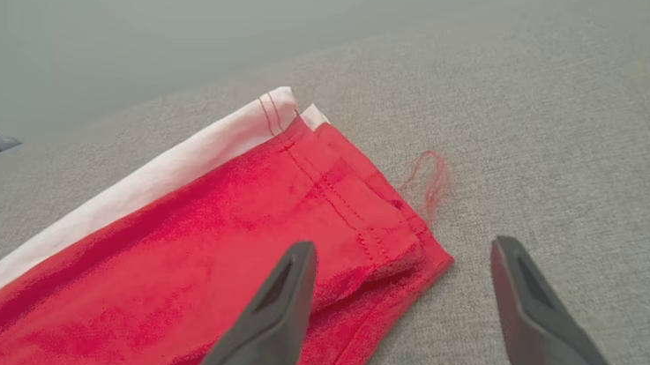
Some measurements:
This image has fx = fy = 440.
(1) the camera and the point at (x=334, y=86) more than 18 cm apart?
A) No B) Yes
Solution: B
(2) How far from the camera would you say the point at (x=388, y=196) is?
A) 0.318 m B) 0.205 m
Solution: B
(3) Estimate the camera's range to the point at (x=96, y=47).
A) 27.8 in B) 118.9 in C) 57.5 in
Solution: A
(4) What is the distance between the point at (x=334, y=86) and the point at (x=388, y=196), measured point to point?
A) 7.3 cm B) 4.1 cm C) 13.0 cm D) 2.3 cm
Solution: C
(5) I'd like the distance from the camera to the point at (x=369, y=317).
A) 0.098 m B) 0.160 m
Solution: B
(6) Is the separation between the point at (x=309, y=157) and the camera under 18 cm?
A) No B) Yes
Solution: A
